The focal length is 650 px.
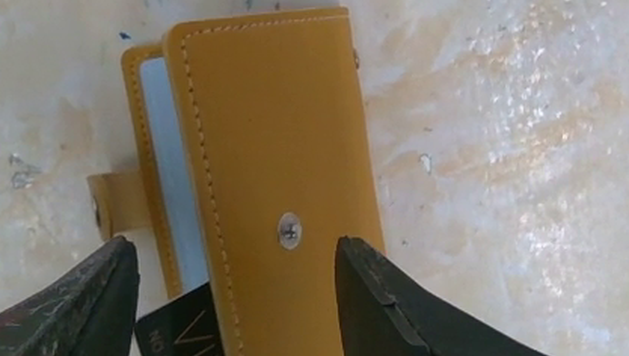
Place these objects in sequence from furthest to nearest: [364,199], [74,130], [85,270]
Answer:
[74,130]
[364,199]
[85,270]

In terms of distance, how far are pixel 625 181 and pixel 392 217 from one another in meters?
0.072

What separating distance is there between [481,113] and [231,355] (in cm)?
11.1

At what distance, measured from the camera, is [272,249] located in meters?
0.158

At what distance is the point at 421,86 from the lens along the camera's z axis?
0.683 feet

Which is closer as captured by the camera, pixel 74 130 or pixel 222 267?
pixel 222 267

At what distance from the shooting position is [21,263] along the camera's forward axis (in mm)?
229

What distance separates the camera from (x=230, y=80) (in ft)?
0.496

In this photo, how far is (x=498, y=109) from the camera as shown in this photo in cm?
20.8

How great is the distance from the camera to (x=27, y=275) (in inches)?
9.04

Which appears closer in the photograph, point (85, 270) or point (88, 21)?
point (85, 270)

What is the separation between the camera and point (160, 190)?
0.204m

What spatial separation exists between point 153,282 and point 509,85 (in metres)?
0.135

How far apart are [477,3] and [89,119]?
0.431ft

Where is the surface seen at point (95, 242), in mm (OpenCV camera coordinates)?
(-78, 23, 225)

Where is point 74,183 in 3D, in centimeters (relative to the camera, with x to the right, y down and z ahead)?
(-8.4, 0.2, 22.2)

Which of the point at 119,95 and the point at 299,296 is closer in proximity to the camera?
the point at 299,296

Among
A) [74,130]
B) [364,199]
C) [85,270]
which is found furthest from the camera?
[74,130]

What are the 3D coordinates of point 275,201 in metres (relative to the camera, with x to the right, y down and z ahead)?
(-0.010, 0.006, 0.160)

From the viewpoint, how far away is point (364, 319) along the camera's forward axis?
4.58 inches

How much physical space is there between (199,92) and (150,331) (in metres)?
0.055

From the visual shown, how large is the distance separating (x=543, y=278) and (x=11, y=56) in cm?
19.2

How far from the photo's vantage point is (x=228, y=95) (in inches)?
5.95
